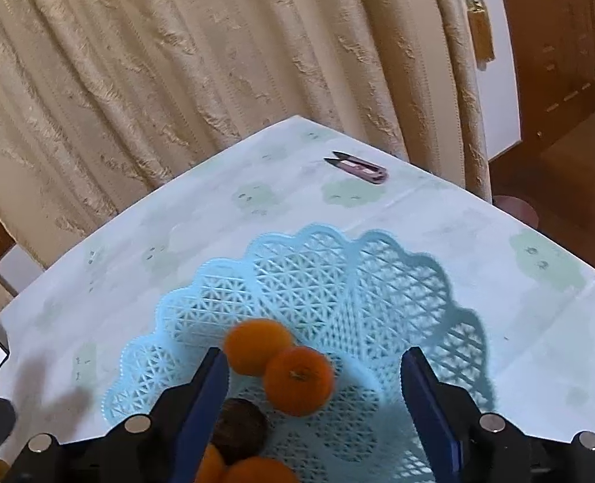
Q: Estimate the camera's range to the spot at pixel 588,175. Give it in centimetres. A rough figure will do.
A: 117
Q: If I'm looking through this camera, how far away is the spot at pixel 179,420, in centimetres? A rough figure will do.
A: 7
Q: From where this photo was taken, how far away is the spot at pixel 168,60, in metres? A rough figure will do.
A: 0.58
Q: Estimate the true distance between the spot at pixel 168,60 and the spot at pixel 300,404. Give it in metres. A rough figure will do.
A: 0.65
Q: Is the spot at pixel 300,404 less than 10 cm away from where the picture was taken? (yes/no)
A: no
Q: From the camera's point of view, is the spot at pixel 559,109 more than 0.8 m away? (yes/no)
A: yes
